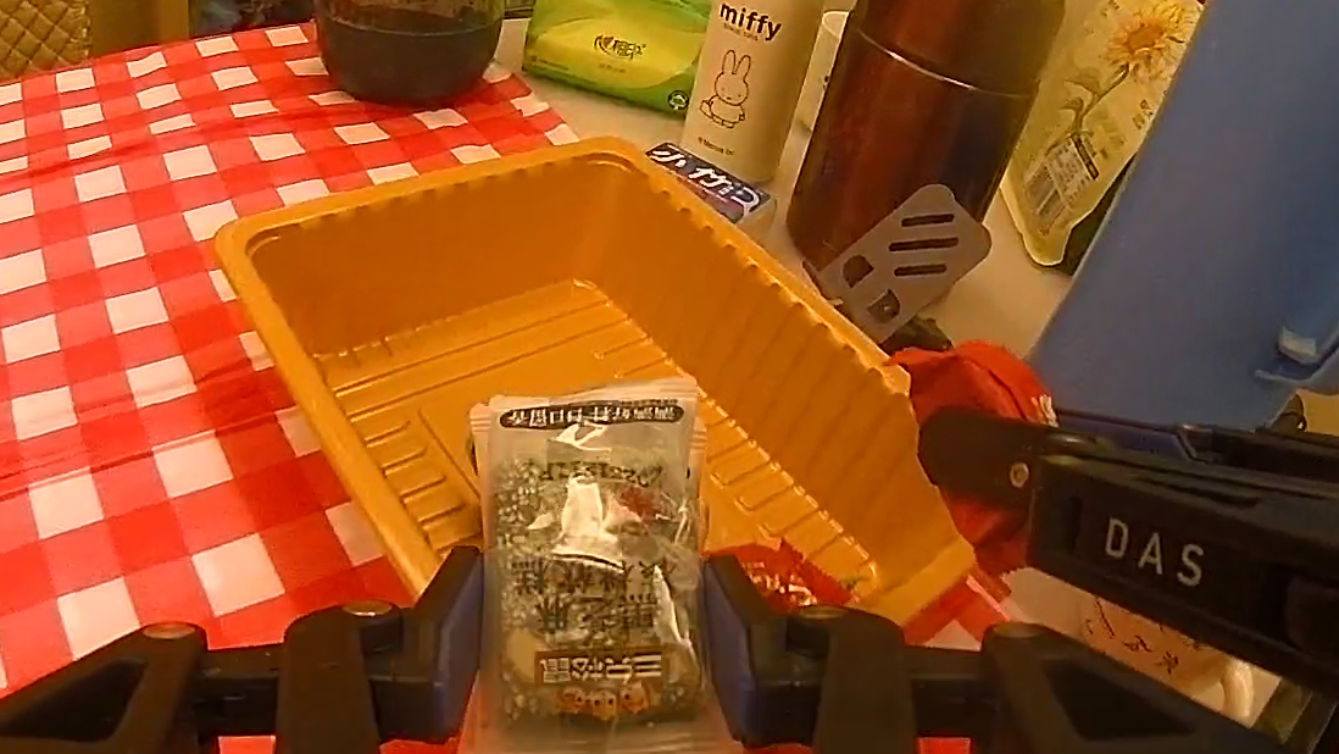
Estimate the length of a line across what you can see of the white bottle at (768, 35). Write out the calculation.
Real size ≈ 6.2 cm
Edges: (711, 21), (812, 46)
Size in pixels = √((812 − 711)² + (46 − 21)²) = 104 px
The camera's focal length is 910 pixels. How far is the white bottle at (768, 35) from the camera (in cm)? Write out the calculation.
Distance = focal length × real size / size in pixels = 910 × 6.2 / 104 = 54.2 cm
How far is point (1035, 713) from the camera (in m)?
0.075
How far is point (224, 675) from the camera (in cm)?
9.0
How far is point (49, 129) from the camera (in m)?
0.502
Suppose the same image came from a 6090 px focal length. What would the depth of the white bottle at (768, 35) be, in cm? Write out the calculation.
Distance = focal length × real size / size in pixels = 6090 × 6.2 / 104 = 363.1 cm
